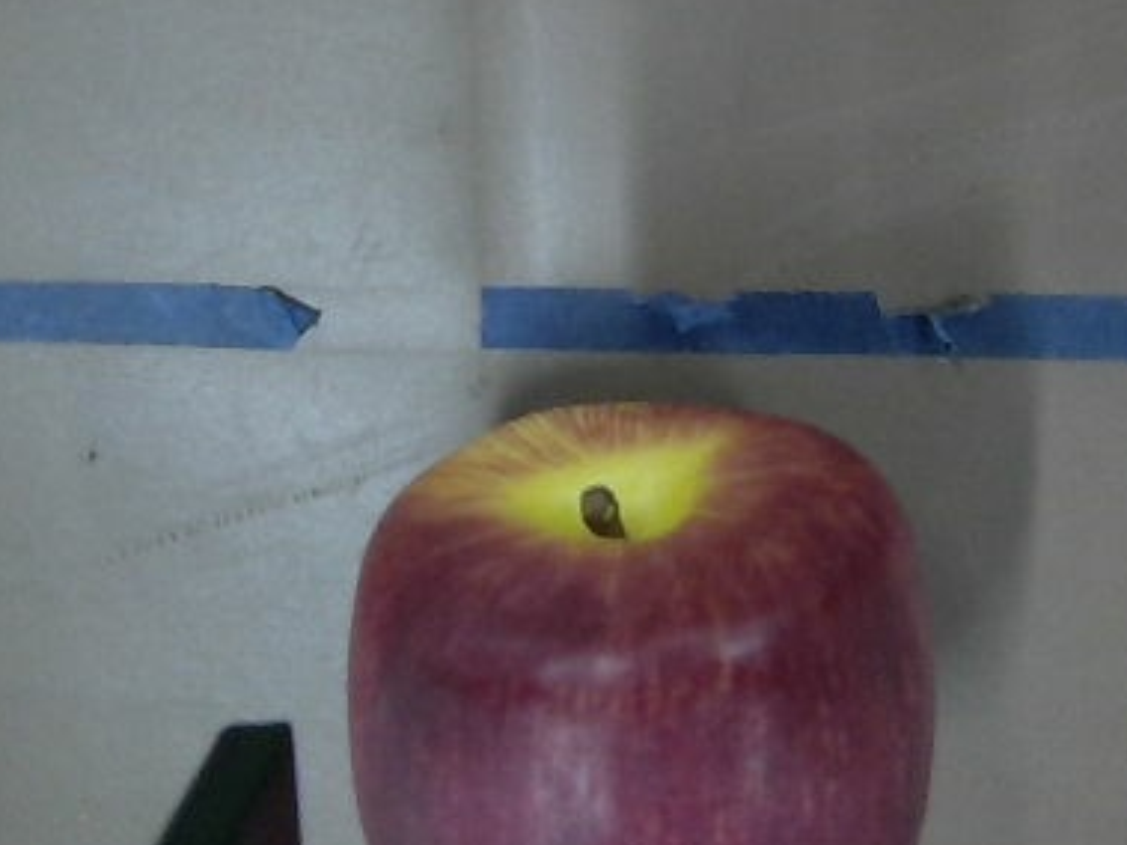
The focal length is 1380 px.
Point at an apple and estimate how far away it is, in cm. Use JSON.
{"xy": [643, 635], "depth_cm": 14.9}
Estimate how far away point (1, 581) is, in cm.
22.7
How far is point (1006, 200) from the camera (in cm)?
19.4
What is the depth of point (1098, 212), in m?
0.193
